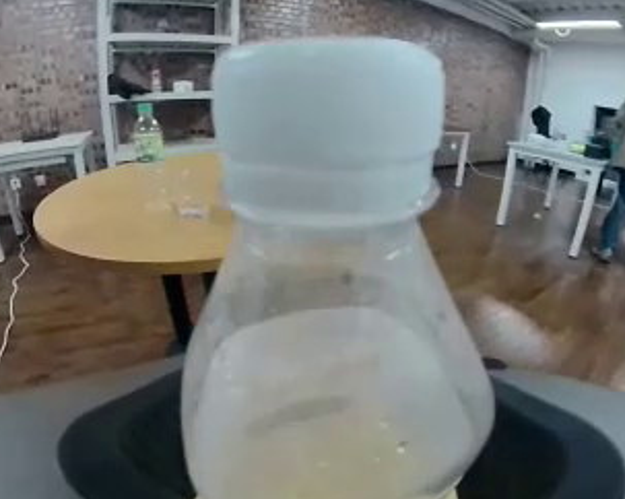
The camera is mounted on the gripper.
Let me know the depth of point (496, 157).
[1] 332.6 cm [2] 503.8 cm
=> 2
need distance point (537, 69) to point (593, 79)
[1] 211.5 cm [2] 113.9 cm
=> 2
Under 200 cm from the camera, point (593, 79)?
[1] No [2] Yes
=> 1
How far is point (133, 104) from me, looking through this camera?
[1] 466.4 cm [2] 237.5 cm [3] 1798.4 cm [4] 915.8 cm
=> 2
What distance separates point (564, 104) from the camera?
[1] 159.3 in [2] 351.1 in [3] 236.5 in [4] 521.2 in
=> 1
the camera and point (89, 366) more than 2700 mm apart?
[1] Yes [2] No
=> 2
